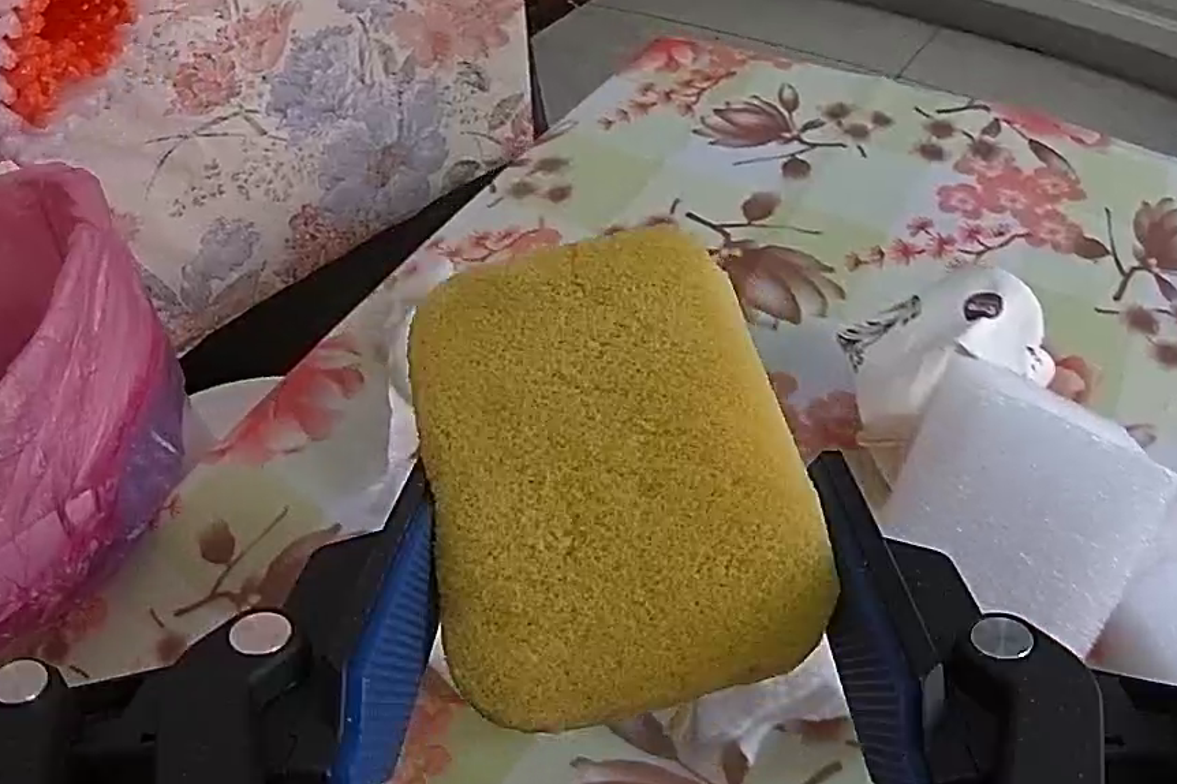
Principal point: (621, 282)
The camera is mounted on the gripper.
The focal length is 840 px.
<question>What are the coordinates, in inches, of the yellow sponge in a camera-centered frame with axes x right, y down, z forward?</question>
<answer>0.0, 1.2, 3.9</answer>
